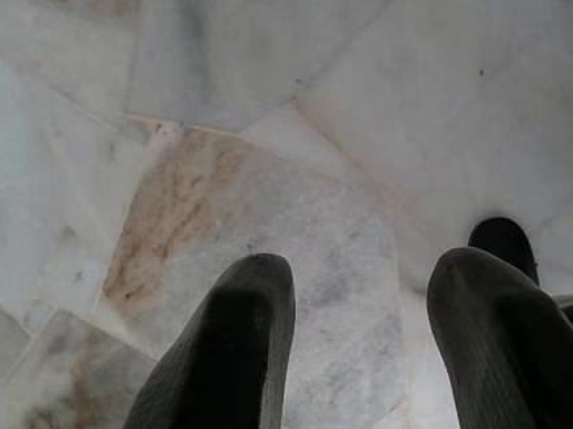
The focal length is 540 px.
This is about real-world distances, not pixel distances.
The Euclidean distance from the spot at pixel (x=93, y=129) to the spot at pixel (x=384, y=101) measures 40.2 centimetres.
As the crow flies, the spot at pixel (x=132, y=144) to the spot at pixel (x=101, y=381) is 33.6 centimetres.
In this photo, of the spot at pixel (x=496, y=88) and the spot at pixel (x=132, y=144), the more distant one is the spot at pixel (x=132, y=144).
The z-distance from the camera to the spot at pixel (x=203, y=230) is 72.4 centimetres.
The spot at pixel (x=384, y=101) lies at roughly 65.7 centimetres from the camera.
